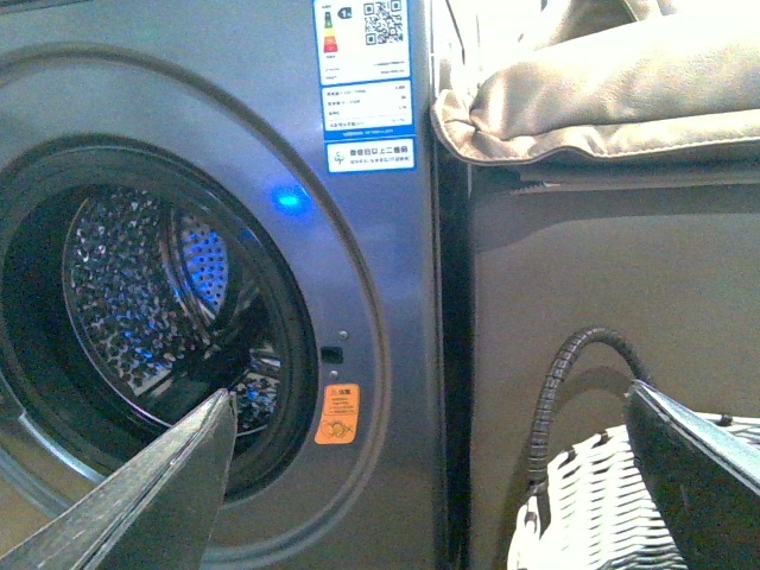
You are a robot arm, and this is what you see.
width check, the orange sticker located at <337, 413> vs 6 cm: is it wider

No.

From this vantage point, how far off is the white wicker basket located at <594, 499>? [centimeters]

33 cm.

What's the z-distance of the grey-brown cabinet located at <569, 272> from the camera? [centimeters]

34 cm.

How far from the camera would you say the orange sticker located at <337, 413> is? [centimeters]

40 cm.

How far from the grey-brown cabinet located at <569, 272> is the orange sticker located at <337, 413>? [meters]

0.22 m.

